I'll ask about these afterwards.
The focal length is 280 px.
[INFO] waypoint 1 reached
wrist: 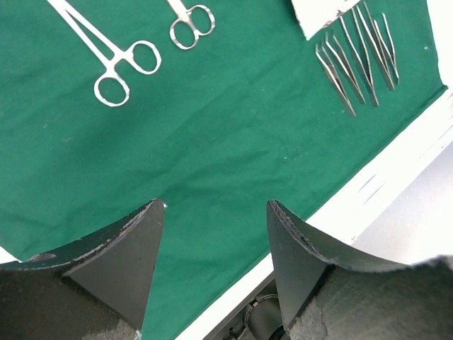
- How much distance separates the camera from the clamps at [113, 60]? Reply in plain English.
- From the lens, the clamps at [113, 60] are about 25.8 cm away.
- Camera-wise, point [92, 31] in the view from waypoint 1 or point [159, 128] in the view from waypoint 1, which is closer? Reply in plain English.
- Point [92, 31] in the view from waypoint 1 and point [159, 128] in the view from waypoint 1 differ in depth, and the closer of them is point [92, 31] in the view from waypoint 1.
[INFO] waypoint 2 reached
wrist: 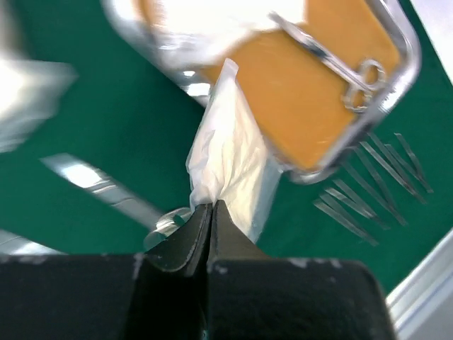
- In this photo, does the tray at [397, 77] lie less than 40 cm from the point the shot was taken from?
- Yep.
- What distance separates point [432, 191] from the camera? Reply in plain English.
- Point [432, 191] has a depth from the camera of 34.0 cm.
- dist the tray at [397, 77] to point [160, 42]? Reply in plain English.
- The direct distance between the tray at [397, 77] and point [160, 42] works out to 23.3 cm.
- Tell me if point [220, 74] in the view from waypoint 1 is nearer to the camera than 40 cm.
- Yep.
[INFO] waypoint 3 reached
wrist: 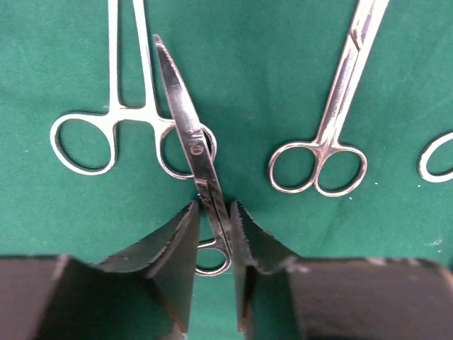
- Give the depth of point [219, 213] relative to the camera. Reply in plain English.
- Point [219, 213] sits 14.4 cm from the camera.
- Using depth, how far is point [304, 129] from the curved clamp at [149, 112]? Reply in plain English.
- distance from point [304, 129] to the curved clamp at [149, 112] is roughly 6.7 cm
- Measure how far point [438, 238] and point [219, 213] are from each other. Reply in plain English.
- Measured point to point, point [438, 238] and point [219, 213] are 13.2 cm apart.
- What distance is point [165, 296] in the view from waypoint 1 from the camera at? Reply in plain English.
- Seen from the camera, point [165, 296] in the view from waypoint 1 lies at a depth of 34.3 cm.
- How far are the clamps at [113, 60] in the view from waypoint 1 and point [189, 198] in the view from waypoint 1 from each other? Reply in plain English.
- Point [189, 198] in the view from waypoint 1 lies at a distance from the clamps at [113, 60] in the view from waypoint 1 of about 16.3 cm.
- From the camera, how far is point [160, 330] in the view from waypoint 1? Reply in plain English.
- Point [160, 330] in the view from waypoint 1 sits 35.1 cm from the camera.
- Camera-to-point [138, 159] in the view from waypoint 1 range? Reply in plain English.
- The camera's distance to point [138, 159] in the view from waypoint 1 comes out to 28.7 cm.
